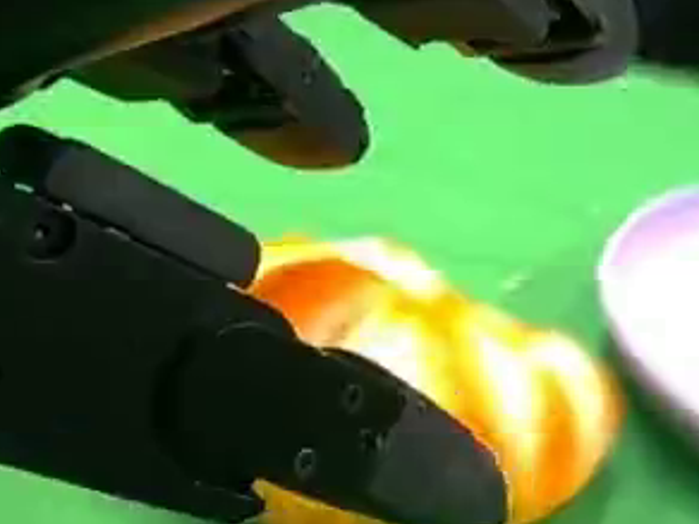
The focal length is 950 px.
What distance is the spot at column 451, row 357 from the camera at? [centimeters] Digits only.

19.6

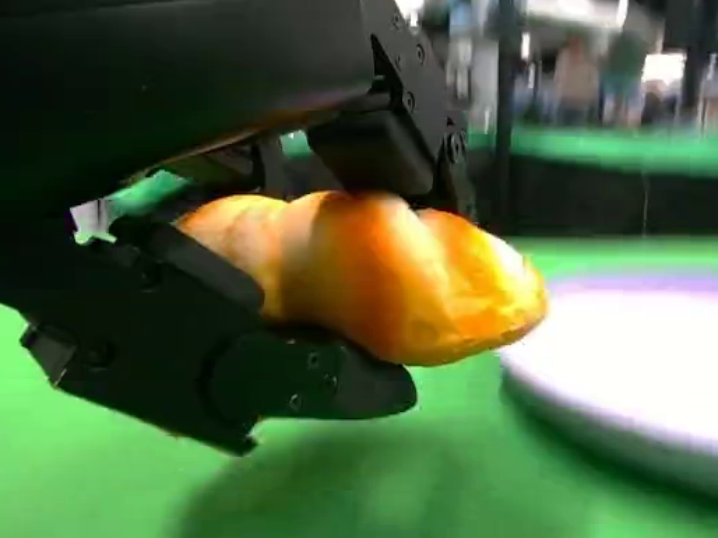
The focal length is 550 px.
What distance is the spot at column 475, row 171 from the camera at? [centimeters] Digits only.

92.4

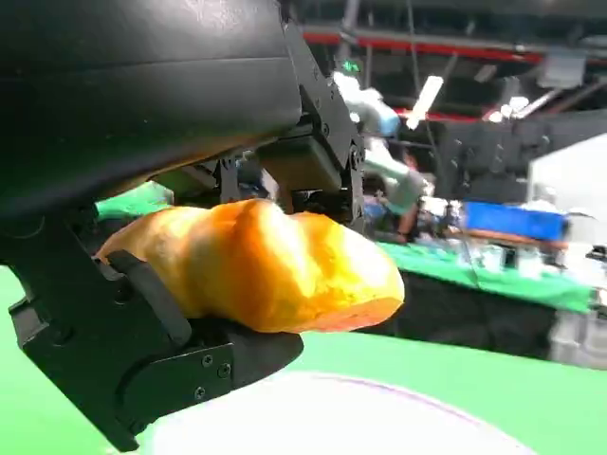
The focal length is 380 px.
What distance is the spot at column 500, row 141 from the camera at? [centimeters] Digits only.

221.3

